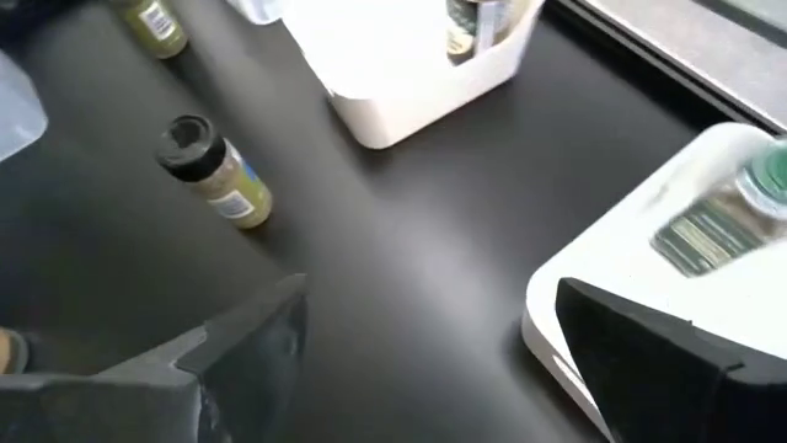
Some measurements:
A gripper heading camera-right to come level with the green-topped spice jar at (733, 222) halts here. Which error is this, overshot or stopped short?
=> Stopped short.
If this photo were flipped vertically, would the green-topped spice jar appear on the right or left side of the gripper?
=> Right.
